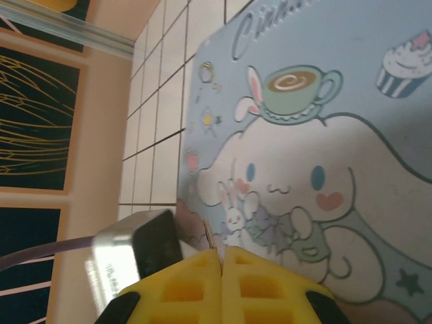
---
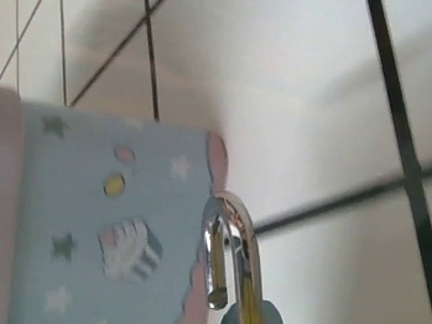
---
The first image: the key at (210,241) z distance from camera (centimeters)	14
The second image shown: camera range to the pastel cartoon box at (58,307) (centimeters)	12
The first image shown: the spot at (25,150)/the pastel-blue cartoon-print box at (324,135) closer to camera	pastel-blue cartoon-print box at (324,135)
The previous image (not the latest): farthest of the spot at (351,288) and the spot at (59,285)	spot at (59,285)
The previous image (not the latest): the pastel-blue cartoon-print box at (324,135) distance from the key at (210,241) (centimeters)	8
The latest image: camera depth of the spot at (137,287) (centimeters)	13
